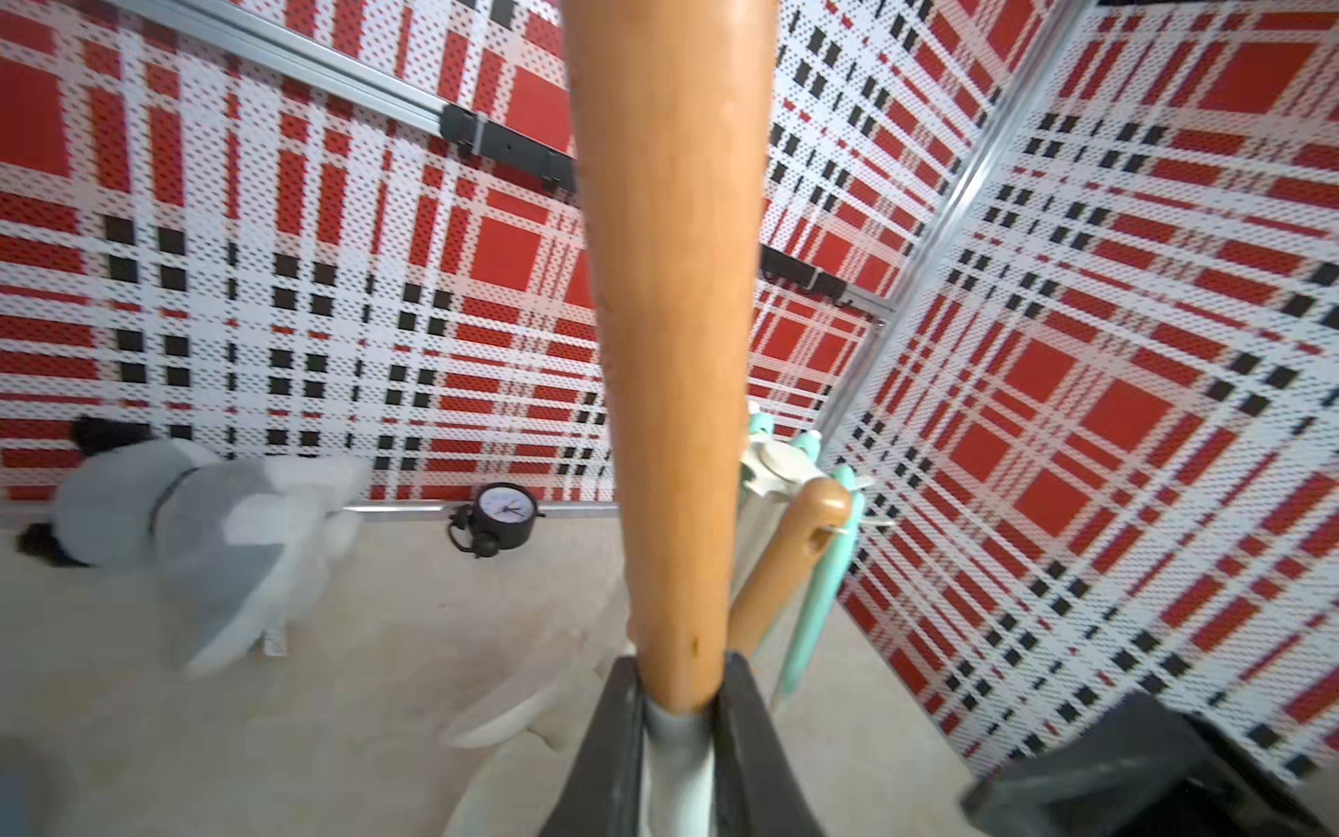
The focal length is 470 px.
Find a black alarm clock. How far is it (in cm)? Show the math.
Position in the image: (499, 515)
Edge pixels: (475, 498), (515, 547)
Apparent size = sqrt((515 - 475)^2 + (547 - 498)^2) = 63 px
Real size: about 8.3 cm
Distance from the camera = focal length * real size / apparent size = 470 * 8.3 / 63 = 61.9 cm
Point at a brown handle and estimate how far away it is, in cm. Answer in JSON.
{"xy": [667, 65], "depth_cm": 3.6}
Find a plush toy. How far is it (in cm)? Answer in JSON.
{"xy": [239, 527], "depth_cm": 39.7}
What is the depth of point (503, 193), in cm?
51.2
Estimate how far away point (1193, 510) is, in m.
0.56
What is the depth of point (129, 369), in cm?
45.6
